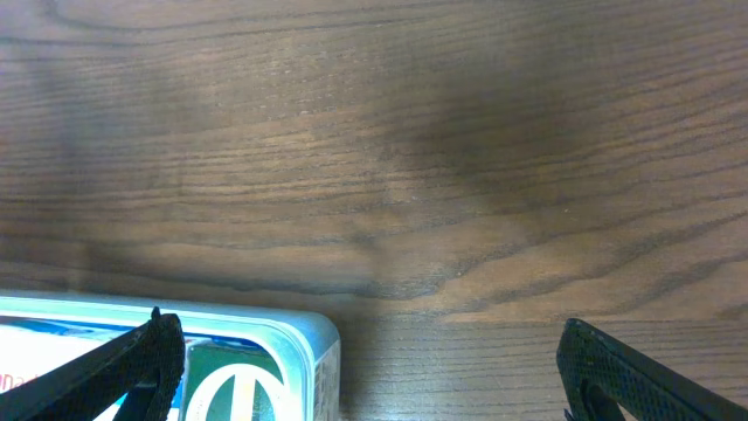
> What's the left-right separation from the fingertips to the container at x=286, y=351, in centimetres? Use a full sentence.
Laterally, the container at x=286, y=351 lies away from the gripper tips by 3.6 centimetres to the left.
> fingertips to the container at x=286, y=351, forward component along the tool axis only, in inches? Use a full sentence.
Only counting the approach direction, the container at x=286, y=351 is forward of the fingertip plane by 2.0 inches.
